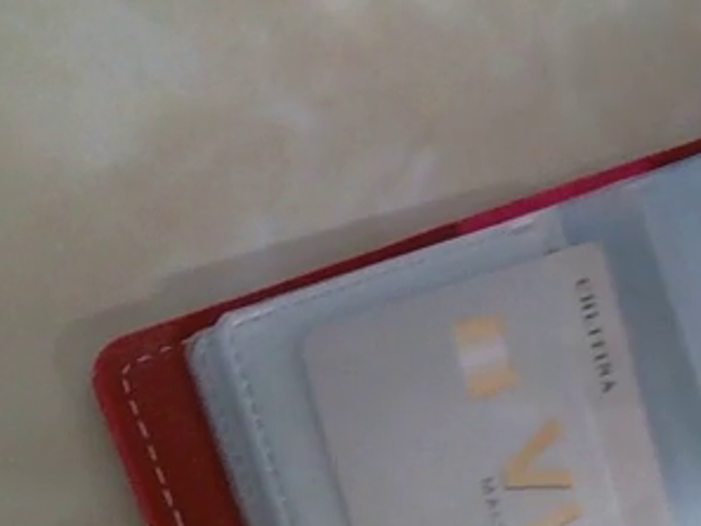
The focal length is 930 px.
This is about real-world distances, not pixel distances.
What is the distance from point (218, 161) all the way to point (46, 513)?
5.0 centimetres

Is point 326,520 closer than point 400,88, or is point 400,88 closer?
point 326,520

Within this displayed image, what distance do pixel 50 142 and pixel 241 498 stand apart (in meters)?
0.05

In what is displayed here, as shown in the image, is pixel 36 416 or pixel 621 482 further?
pixel 621 482

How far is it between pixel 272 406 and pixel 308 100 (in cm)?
4.6

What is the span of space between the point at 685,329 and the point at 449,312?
42mm

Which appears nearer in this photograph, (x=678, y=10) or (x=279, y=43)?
(x=279, y=43)

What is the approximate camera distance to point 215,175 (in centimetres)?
12.9

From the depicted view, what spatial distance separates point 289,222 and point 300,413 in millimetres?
29

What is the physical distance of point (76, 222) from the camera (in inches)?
4.69

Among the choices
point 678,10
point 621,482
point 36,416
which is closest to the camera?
point 36,416

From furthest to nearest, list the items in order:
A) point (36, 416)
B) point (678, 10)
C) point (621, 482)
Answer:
point (678, 10) → point (621, 482) → point (36, 416)

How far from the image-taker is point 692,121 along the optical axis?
0.17 metres

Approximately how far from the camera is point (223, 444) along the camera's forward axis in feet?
0.39

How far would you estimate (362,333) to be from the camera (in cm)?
12.2

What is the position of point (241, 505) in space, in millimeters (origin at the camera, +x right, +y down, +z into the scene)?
(-14, 31, 118)

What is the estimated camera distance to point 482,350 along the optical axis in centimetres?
12.9

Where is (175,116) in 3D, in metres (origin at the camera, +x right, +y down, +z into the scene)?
(-0.023, -0.019, 0.127)

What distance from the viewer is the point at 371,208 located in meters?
0.14

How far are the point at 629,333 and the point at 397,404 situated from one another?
41 mm

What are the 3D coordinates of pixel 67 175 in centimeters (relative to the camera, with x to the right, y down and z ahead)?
(-3.5, -1.0, 12.0)

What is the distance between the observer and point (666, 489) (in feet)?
0.45

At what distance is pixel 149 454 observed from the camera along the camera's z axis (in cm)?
11.7
